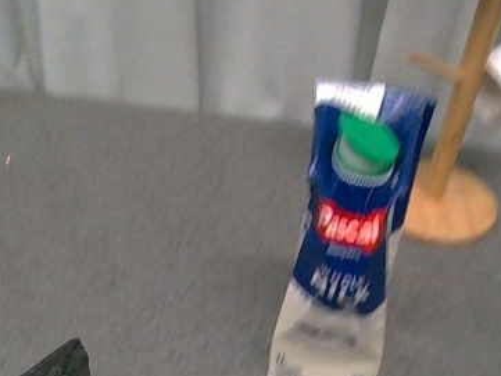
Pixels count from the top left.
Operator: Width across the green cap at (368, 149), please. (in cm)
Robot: Roughly 2.9 centimetres.
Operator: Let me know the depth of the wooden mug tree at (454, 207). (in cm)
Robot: Roughly 54.8 centimetres.
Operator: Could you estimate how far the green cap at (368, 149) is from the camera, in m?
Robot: Roughly 0.269 metres.
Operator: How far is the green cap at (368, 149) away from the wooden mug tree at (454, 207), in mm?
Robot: Roughly 311 millimetres.
